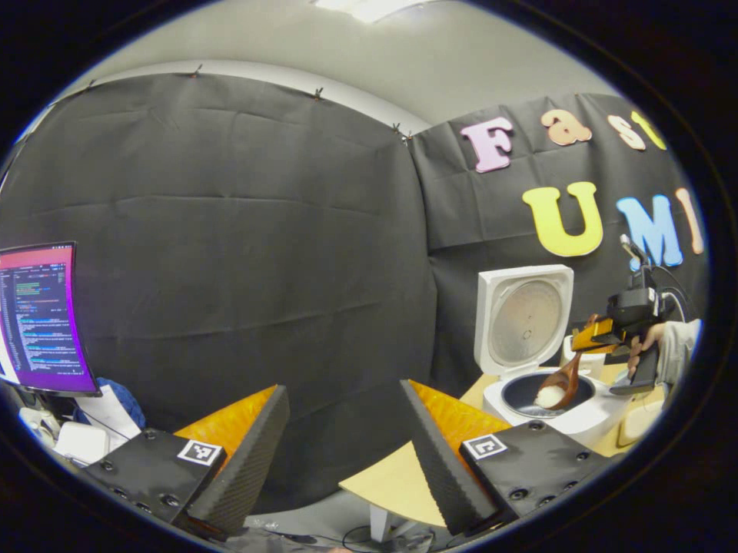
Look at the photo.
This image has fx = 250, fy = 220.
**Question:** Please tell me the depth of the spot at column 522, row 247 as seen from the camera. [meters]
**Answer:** Approx. 0.880 m.

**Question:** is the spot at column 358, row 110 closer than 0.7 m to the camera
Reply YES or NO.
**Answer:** NO.

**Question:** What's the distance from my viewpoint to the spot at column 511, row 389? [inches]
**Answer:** Approx. 15.9 in.

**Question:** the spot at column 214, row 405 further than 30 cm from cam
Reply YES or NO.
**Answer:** YES.

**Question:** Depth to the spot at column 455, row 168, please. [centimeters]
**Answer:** Approx. 112.0 cm.

